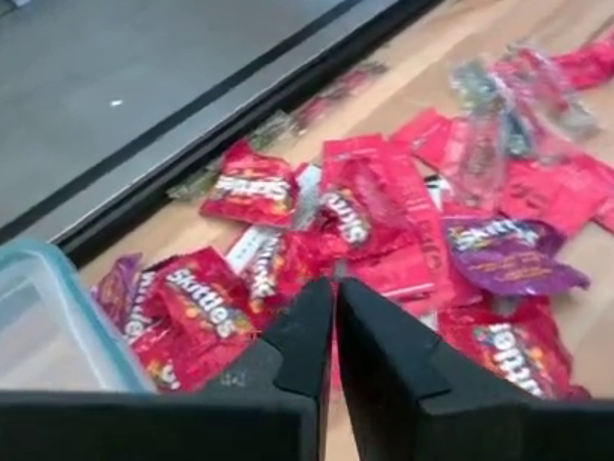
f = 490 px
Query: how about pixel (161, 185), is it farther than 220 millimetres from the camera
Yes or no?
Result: yes
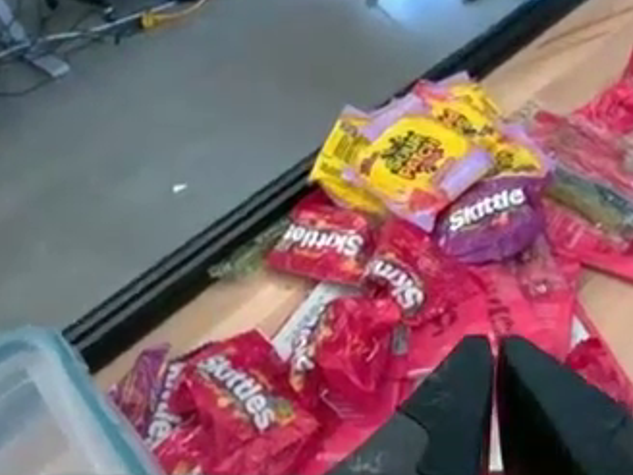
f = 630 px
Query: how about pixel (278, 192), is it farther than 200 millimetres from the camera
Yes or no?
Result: yes
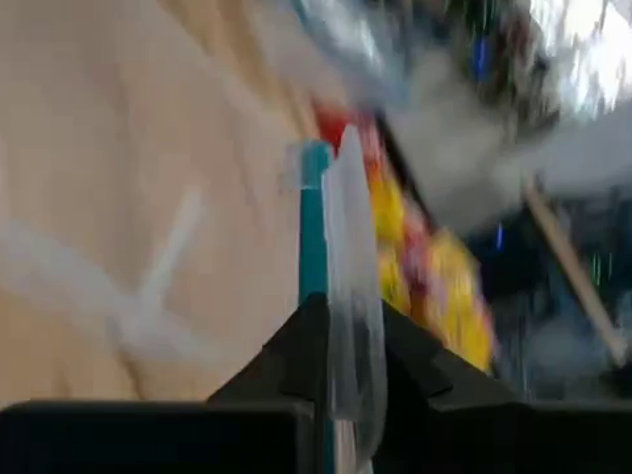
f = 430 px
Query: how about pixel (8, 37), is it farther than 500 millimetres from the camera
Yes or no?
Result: no
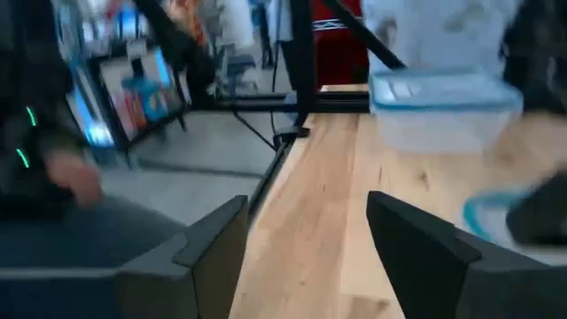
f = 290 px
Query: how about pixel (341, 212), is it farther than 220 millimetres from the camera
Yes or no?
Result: yes
